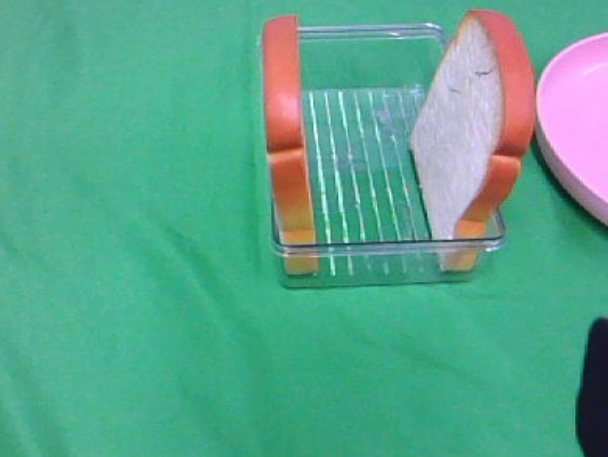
Input: Compared with the spot at pixel [58, 16], is the spot at pixel [282, 415] closer to the camera?
Output: Yes.
Input: Please tell me the depth of the spot at pixel [399, 428] as seen from the camera. In inches, please. Number only.
Output: 16.6
Input: How far away from the viewer does the spot at pixel [10, 401] sit? In inches, please. Number only.
Output: 16.4
